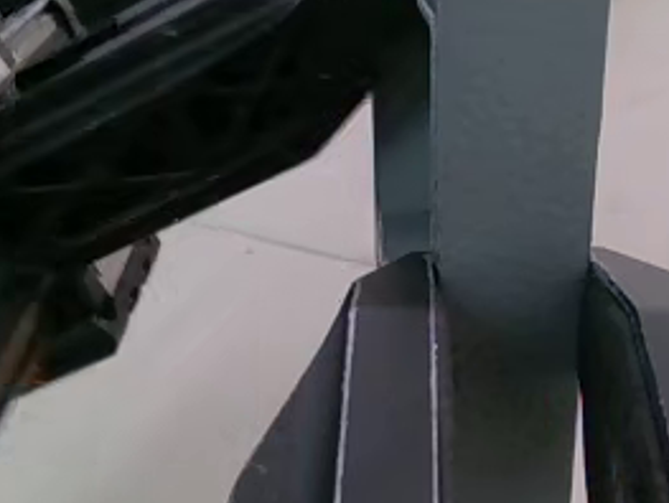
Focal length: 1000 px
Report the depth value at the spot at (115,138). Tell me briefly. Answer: From the lens, the spot at (115,138) is about 0.137 meters away.
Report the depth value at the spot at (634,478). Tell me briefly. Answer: From the lens, the spot at (634,478) is about 0.068 meters away.
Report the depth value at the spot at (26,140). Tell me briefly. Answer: From the lens, the spot at (26,140) is about 0.139 meters away.
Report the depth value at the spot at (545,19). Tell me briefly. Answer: From the lens, the spot at (545,19) is about 0.088 meters away.
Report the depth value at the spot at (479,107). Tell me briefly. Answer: From the lens, the spot at (479,107) is about 0.090 meters away.
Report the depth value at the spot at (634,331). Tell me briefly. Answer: From the lens, the spot at (634,331) is about 0.080 meters away.
